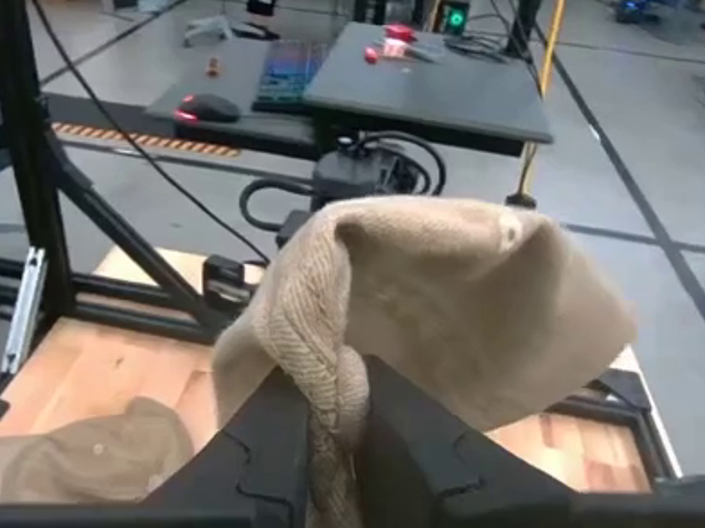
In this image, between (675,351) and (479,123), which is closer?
(479,123)

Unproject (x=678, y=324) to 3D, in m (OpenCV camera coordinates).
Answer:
(1.237, 0.235, 2.405)

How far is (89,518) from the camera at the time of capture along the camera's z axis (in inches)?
1.27

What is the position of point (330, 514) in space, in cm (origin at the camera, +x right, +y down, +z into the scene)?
(-0.4, 4.3, 9.8)

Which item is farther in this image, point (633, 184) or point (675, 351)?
point (633, 184)

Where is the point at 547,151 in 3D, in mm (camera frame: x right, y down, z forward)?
(1126, -658, 3628)

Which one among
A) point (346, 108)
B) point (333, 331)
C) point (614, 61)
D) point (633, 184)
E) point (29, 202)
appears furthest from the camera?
point (614, 61)

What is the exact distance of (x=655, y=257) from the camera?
2801 millimetres

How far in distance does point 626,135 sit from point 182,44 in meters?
3.222

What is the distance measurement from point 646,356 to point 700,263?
840 millimetres

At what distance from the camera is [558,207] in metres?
3.070

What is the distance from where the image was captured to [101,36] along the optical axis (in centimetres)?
438.5

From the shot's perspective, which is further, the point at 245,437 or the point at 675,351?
the point at 675,351

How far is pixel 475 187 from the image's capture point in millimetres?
3133

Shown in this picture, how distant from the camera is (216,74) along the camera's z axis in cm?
131.0

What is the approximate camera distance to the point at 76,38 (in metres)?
4.279

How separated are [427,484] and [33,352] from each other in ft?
2.368

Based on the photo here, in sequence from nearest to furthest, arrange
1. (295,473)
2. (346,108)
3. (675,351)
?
(295,473) < (346,108) < (675,351)

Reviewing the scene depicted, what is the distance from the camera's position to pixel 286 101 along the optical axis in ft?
3.852

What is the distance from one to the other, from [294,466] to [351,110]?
1.065 metres

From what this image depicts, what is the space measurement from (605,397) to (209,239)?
71.64 inches

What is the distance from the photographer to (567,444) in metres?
0.688

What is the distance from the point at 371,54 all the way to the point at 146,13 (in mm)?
4496
